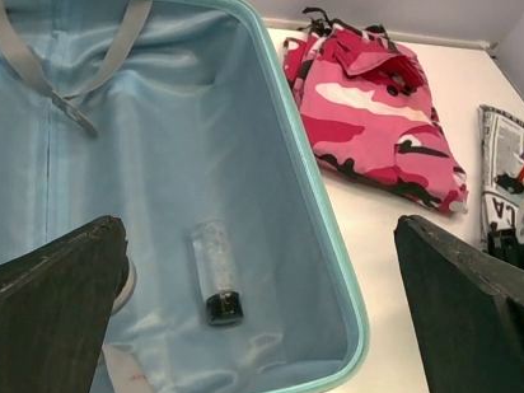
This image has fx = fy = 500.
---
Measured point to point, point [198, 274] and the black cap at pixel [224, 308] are 4 centimeters apart.
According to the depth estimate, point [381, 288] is 53 centimeters from the camera.
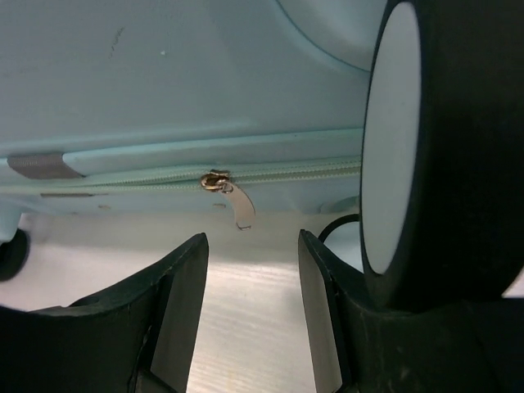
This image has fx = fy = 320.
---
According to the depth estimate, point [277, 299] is 24 centimeters from the camera.
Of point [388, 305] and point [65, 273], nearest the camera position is point [388, 305].
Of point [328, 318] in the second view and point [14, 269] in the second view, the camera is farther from point [14, 269] in the second view.
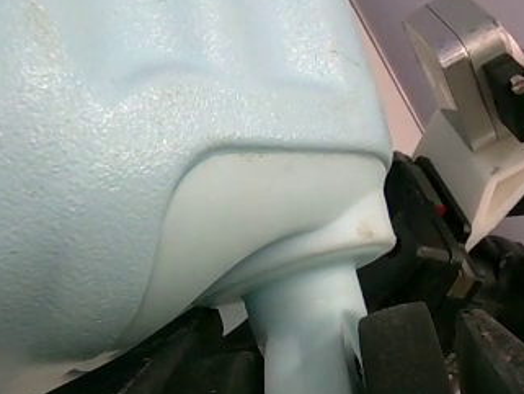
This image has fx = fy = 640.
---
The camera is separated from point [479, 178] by 20 centimeters.
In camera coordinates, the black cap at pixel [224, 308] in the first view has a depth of 43 centimeters.
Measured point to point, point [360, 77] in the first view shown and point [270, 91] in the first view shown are 24 centimeters apart.
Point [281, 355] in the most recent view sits 11 centimeters from the camera.
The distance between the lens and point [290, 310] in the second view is 23 centimeters.
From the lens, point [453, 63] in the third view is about 19 centimeters away.
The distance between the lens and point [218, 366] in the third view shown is 10 centimeters.
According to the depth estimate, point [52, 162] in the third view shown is 9 centimeters from the camera.
